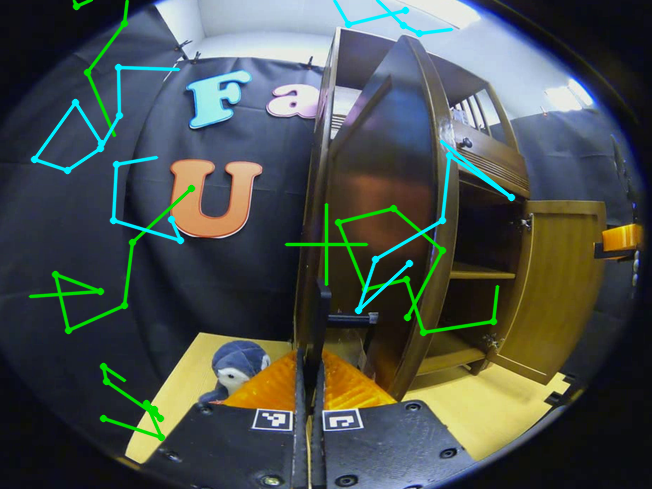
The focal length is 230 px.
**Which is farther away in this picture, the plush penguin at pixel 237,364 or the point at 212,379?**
the point at 212,379

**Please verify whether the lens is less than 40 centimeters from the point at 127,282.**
no

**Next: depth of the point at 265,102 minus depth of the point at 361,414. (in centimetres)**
60.8 centimeters

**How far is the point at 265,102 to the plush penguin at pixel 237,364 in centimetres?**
90.7 centimeters

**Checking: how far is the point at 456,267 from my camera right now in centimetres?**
48.2 centimeters

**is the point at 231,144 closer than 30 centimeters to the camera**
no

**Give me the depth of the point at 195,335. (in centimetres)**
65.9 centimeters

